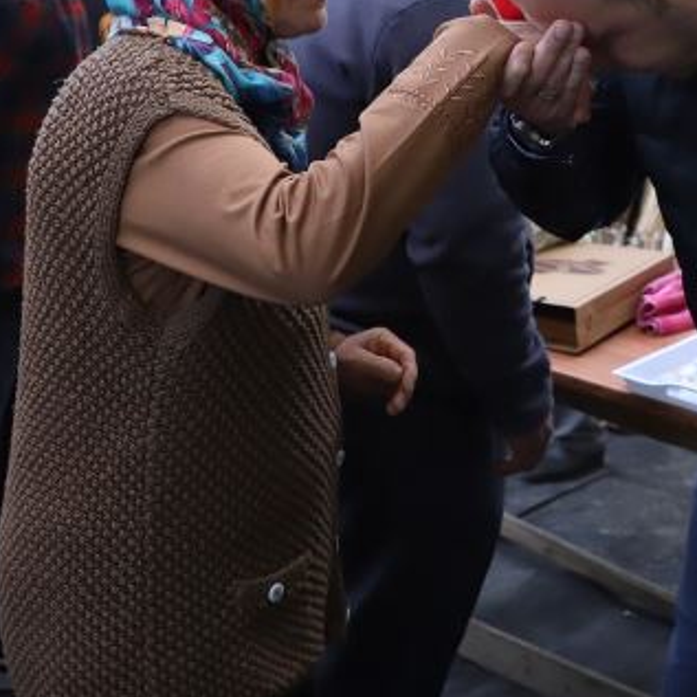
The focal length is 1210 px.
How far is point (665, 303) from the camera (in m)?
2.506
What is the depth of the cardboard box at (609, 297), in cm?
251.8
